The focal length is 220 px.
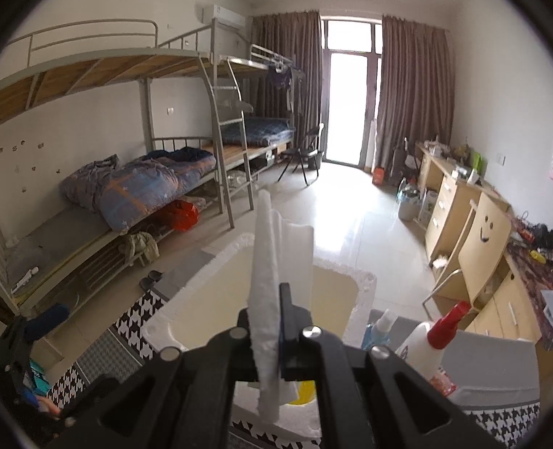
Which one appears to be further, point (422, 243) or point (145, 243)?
point (422, 243)

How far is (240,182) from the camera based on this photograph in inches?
87.23

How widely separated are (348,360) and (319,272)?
0.18 metres

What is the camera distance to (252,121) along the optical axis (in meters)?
3.37

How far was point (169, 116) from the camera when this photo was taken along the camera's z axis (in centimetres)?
229.7

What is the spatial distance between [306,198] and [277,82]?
1541 mm

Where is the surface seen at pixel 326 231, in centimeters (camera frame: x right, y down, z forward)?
(45.4, 6.0, 199.5)

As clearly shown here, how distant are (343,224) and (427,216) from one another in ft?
3.27

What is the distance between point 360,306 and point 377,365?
0.469 feet

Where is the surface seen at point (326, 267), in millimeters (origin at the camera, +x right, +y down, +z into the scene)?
(55, 47, 239)

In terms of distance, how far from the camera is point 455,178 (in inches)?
47.67

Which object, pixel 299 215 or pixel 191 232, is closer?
pixel 191 232

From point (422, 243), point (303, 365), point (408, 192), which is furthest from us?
point (408, 192)

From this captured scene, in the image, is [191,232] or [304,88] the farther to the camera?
[304,88]

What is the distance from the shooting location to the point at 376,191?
9.232ft

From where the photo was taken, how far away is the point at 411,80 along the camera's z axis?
7.831 ft

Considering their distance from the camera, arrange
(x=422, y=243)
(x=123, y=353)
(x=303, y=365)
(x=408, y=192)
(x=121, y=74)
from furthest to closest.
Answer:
(x=408, y=192), (x=422, y=243), (x=121, y=74), (x=123, y=353), (x=303, y=365)

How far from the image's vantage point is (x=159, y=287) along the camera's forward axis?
0.41 metres

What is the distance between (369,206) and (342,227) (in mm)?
669

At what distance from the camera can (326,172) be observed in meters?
3.33

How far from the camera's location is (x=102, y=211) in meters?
1.02

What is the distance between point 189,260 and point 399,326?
467mm

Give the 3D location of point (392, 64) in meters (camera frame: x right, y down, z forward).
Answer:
(1.768, -2.457, 2.385)
